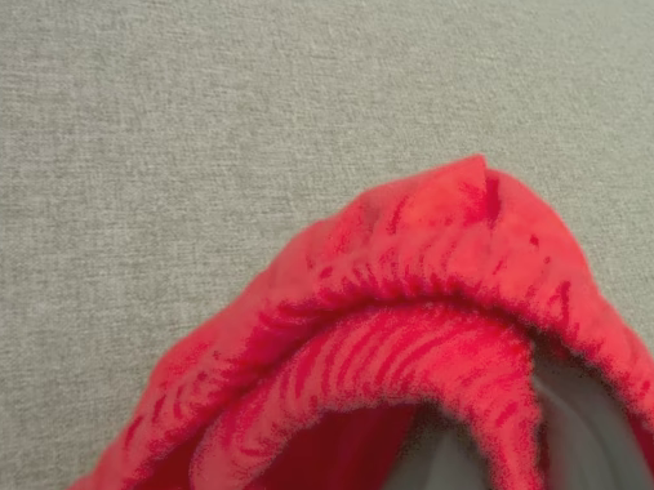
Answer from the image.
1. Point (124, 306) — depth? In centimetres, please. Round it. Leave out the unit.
19
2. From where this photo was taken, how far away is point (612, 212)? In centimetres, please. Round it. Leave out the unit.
28
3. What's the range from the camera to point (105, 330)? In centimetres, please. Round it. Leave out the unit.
19
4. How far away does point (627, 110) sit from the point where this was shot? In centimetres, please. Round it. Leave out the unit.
32
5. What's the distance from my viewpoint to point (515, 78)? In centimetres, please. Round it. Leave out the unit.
30
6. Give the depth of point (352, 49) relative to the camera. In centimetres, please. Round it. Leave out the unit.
27
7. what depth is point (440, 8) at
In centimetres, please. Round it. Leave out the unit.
31
